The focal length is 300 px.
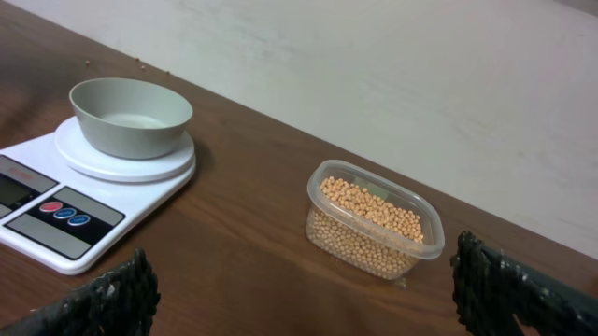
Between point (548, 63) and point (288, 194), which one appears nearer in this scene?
point (288, 194)

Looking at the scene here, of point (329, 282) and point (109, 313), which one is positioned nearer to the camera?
point (109, 313)

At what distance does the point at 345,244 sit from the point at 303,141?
0.291m

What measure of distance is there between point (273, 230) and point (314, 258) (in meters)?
0.058

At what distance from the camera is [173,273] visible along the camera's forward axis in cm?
26.8

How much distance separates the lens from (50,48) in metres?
0.562

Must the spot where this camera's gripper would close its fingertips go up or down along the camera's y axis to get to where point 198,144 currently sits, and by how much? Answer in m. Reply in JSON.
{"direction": "up", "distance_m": 0.068}

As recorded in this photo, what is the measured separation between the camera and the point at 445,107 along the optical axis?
21.57 inches

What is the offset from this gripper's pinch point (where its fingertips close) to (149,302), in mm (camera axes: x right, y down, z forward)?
(-47, 9, 1)

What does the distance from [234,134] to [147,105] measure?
0.540ft

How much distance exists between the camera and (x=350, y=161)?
23.26 inches

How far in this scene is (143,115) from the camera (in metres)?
0.381

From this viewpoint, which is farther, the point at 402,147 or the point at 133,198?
the point at 402,147

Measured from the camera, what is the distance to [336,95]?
586 mm

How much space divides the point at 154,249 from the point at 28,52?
1.602 ft

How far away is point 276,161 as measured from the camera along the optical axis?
1.617ft

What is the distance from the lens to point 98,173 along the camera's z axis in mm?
291

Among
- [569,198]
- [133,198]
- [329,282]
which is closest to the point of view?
[133,198]

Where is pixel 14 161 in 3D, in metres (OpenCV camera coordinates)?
(-0.267, -0.005, 0.284)

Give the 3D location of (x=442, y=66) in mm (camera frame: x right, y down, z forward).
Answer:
(253, -172, 521)

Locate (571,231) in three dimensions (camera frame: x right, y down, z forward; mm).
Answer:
(539, 127, 588)

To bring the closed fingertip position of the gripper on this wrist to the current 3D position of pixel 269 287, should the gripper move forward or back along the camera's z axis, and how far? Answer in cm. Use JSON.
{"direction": "forward", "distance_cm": 19.6}

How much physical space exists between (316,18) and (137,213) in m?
0.439

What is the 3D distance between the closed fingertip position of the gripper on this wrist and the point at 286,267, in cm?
23.4

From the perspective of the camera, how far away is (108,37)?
65.3cm

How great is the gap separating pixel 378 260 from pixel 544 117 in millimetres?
427

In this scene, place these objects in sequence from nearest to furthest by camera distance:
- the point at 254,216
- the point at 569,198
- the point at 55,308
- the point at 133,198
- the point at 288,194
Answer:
the point at 55,308
the point at 133,198
the point at 254,216
the point at 288,194
the point at 569,198
